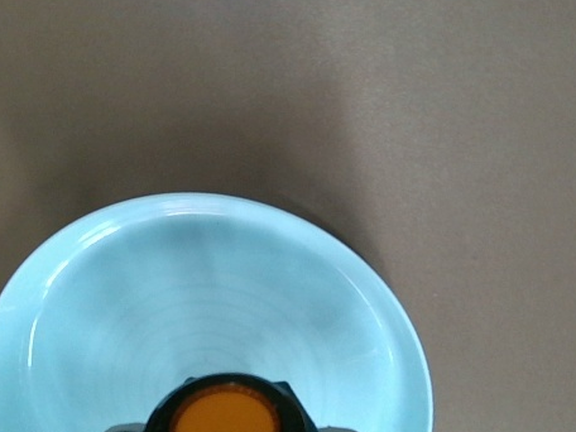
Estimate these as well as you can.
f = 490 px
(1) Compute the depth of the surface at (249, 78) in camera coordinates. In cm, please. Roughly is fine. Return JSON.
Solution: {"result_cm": 18}
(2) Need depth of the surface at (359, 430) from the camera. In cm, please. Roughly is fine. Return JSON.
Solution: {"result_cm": 21}
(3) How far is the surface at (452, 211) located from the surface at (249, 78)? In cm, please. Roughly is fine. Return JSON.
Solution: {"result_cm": 9}
